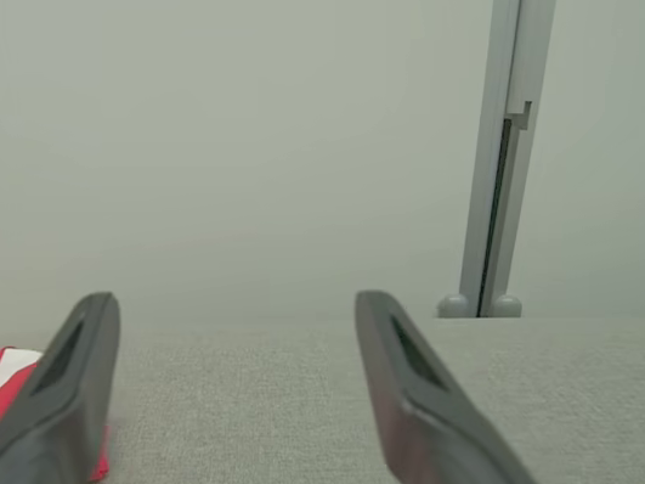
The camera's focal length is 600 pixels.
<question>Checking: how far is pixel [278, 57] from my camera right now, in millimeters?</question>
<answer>Around 733 mm</answer>
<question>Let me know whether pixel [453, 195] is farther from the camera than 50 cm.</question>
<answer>Yep</answer>
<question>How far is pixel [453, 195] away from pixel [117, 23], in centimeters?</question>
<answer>Around 47.6 cm</answer>
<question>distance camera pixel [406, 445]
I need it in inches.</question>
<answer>Around 3.2 in</answer>
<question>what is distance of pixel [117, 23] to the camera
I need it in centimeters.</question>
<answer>Around 70.3 cm</answer>
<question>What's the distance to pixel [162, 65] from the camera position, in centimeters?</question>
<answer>Around 72.5 cm</answer>
